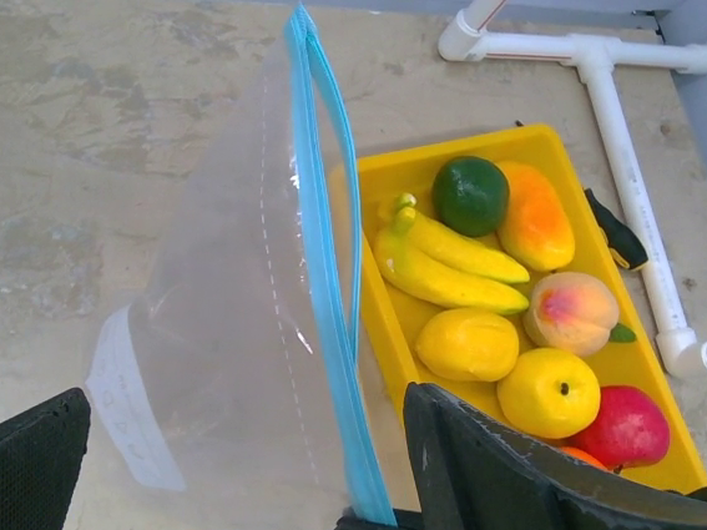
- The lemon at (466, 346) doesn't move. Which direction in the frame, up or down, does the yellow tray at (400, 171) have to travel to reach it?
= down
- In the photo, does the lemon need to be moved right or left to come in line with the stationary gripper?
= left
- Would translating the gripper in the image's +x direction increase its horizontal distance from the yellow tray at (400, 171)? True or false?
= False.
